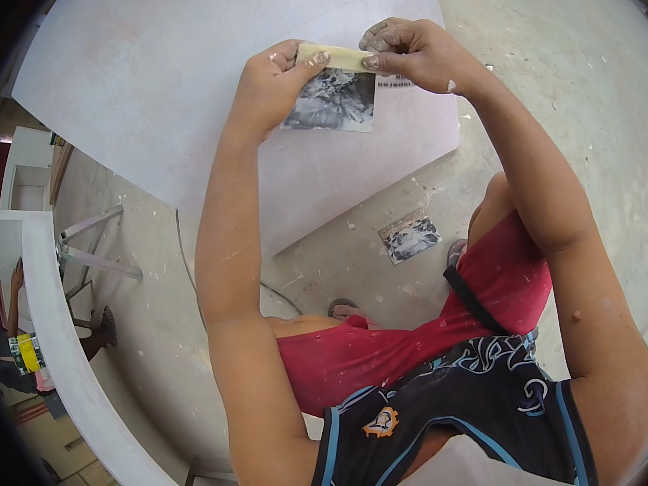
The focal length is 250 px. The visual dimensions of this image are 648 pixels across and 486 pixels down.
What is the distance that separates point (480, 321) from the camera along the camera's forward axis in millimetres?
298

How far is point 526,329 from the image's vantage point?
284mm

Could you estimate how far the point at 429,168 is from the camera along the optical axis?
1.914 feet

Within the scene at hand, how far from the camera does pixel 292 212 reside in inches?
21.42

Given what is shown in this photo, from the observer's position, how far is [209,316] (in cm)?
23.7

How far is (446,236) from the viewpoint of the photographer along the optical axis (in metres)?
0.582

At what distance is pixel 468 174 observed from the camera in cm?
55.4

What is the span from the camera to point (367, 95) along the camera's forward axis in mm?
239
